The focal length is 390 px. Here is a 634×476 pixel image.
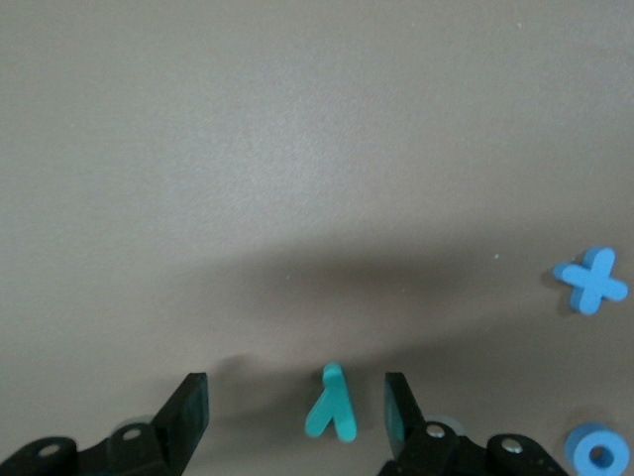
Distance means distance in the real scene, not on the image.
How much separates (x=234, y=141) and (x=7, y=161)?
4.08 inches

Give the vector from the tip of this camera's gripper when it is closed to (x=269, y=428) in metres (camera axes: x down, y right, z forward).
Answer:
(0.027, -0.014, 0.018)

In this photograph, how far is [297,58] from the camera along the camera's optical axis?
168 mm

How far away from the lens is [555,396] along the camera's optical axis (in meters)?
0.181

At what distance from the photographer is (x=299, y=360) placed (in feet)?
0.590

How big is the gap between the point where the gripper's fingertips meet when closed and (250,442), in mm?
45

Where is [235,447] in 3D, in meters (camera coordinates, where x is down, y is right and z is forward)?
(0.099, -0.041, 0.183)

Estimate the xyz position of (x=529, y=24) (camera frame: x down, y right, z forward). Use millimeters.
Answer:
(-95, 92, 167)

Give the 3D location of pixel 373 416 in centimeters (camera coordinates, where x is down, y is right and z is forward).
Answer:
(8.3, 2.6, 18.2)

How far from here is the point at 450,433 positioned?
108mm

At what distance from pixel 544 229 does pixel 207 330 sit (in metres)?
0.162

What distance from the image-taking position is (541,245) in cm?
17.5

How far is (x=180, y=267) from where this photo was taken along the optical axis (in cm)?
17.6

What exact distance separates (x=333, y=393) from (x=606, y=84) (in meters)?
0.183

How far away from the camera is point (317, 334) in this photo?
17.9 centimetres

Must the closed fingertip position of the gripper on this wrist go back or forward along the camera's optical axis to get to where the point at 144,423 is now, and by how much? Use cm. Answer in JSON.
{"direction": "back", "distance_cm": 5.0}

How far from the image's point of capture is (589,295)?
16.9cm

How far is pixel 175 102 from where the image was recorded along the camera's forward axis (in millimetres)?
170

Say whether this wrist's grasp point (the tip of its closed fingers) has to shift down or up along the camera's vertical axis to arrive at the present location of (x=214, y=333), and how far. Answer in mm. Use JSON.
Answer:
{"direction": "up", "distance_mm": 20}

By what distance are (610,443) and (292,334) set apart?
157 millimetres

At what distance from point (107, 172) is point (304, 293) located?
0.344 feet

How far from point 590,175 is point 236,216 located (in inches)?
6.37
